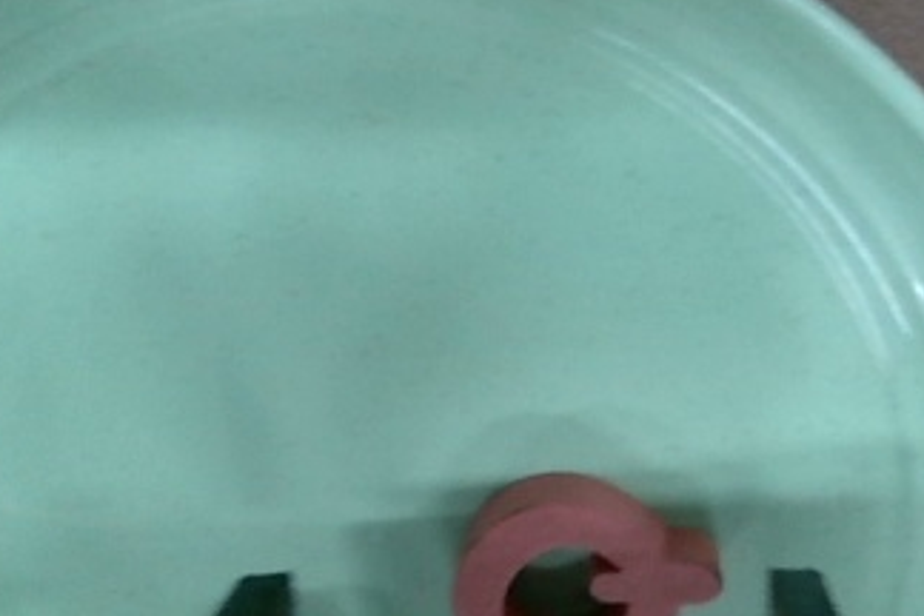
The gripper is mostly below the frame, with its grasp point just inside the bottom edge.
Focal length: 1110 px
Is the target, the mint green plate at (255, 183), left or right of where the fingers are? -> Left.
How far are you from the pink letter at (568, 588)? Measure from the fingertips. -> 0.7 cm.
